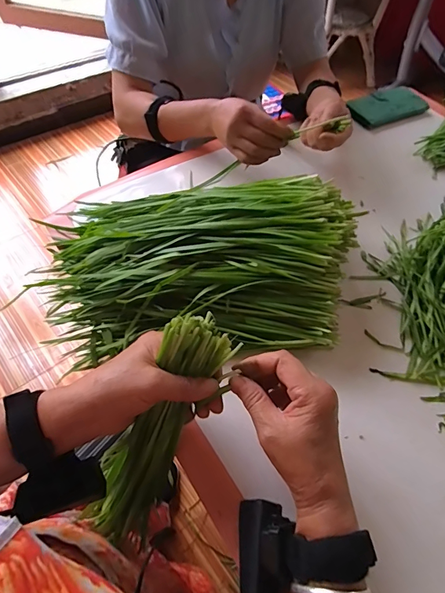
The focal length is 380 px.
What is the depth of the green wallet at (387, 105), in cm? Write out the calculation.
Endpoints: (352, 117), (419, 96)
Real size ≈ 13.7 cm
Apparent size = √((419 − 352)² + (117 − 96)²) = 70 px
Depth = focal length × real size ÷ apparent size = 380 × 13.7 ÷ 70 = 74.4 cm
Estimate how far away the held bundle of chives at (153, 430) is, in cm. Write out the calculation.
Endpoints: (212, 316), (104, 537)
Real size ≈ 22.3 cm
Apparent size = √((212 − 104)² + (537 − 316)²) = 246 px
Depth = focal length × real size ÷ apparent size = 380 × 22.3 ÷ 246 = 34.4 cm
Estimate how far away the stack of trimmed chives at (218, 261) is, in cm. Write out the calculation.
Endpoints: (35, 272), (358, 243)
Real size ≈ 37.1 cm
Apparent size = √((358 − 35)² + (272 − 243)²) = 324 px
Depth = focal length × real size ÷ apparent size = 380 × 37.1 ÷ 324 = 43.5 cm
